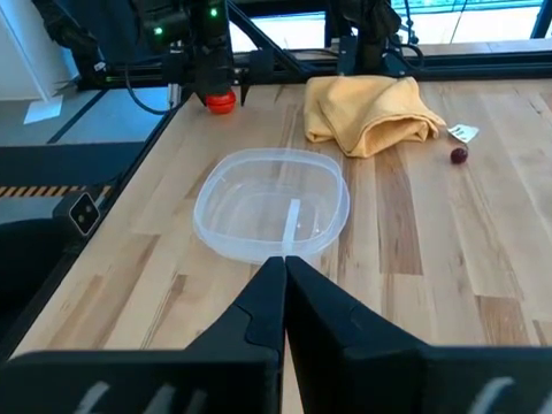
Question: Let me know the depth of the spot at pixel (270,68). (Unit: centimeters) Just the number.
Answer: 74.8

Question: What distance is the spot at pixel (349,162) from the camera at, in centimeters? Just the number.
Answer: 56.0

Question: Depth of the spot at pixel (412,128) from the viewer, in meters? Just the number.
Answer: 0.569

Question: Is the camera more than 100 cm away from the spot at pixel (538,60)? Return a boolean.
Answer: false

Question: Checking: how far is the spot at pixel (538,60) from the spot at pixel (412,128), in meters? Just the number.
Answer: 0.376

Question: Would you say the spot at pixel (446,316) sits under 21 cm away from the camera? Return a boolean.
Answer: false

